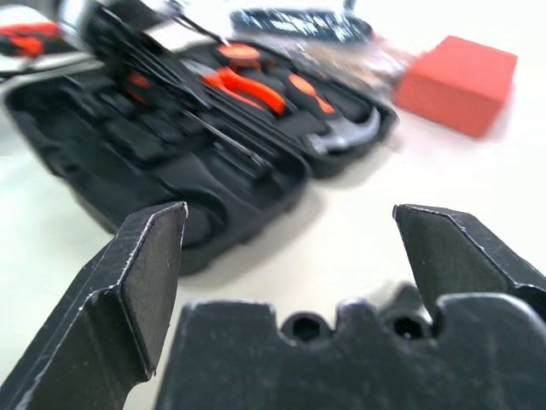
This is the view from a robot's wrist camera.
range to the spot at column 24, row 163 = 0.257 m
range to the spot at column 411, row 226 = 0.094 m
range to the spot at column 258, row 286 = 0.207 m
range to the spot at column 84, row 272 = 0.061 m
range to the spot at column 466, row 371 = 0.039 m
